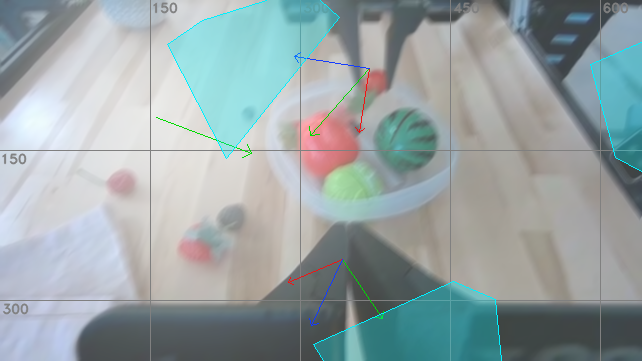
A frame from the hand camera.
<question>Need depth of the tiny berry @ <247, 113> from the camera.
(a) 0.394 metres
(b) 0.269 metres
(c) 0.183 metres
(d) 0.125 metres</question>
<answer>a</answer>
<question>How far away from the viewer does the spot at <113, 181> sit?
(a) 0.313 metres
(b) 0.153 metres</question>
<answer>a</answer>
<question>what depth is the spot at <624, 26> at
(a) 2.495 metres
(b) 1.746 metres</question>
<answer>a</answer>
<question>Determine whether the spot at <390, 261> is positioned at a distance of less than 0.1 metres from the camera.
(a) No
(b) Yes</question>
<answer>b</answer>
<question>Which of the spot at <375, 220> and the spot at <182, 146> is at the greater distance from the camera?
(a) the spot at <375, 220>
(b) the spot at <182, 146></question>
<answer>b</answer>
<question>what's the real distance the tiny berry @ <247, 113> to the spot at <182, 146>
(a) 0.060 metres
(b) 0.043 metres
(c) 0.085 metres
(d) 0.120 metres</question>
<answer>c</answer>
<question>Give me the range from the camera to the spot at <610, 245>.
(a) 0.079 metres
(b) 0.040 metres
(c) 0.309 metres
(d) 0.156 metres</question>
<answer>c</answer>
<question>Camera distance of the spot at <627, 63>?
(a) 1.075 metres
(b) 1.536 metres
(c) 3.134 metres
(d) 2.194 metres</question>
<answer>d</answer>
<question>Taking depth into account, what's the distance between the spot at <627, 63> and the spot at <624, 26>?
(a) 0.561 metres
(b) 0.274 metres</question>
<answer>a</answer>
